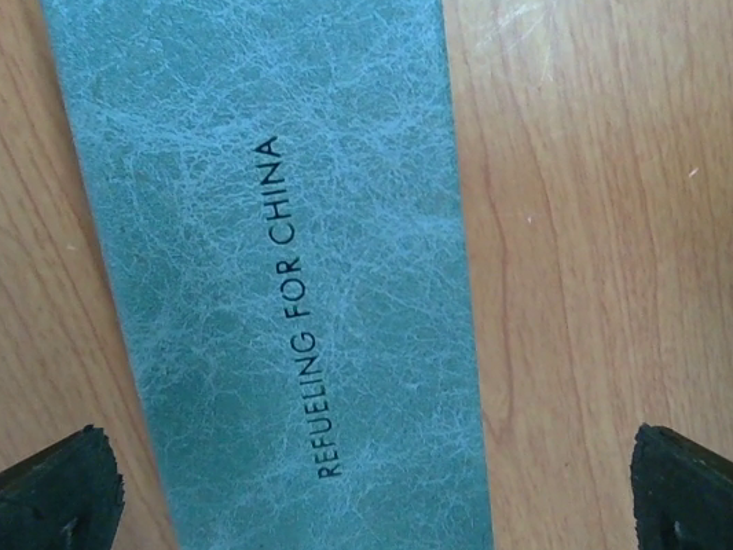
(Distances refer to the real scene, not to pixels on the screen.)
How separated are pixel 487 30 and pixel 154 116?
3.14 inches

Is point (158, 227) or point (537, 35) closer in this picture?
point (158, 227)

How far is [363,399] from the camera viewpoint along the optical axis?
0.340 feet

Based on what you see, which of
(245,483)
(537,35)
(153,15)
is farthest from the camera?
(537,35)

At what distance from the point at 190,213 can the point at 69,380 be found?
0.069 metres

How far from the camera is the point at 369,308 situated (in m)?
0.100

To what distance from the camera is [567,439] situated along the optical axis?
0.506ft

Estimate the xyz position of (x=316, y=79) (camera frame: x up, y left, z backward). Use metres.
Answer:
(0.033, 0.008, -0.090)

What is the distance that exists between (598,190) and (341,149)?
0.078m

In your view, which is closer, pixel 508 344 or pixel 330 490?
pixel 330 490

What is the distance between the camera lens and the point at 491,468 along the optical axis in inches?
6.03

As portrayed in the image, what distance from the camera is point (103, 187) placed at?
0.294 feet

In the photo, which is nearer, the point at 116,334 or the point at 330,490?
the point at 330,490

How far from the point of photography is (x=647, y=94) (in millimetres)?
134

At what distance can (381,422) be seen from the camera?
0.345 ft

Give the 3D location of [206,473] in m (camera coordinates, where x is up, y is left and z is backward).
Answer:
(-0.038, 0.031, -0.104)

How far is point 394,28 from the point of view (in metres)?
0.089

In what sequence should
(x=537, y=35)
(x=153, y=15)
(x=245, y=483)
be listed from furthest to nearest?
1. (x=537, y=35)
2. (x=245, y=483)
3. (x=153, y=15)

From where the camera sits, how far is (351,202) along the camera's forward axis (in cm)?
9.5

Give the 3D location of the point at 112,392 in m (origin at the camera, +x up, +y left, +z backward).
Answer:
(-0.029, 0.064, -0.134)

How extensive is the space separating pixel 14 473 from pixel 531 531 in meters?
0.139

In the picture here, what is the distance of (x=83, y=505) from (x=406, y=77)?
87 mm
